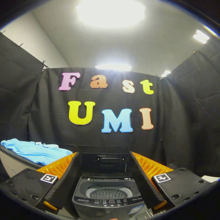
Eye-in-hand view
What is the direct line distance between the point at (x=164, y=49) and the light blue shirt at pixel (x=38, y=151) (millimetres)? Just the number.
3229

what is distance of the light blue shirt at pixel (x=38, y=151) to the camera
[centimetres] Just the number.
34.4

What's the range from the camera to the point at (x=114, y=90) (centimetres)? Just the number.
124.0

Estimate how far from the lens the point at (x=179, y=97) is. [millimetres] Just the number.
980

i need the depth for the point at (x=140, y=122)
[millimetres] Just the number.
1113

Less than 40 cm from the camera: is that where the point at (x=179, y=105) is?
Nope.

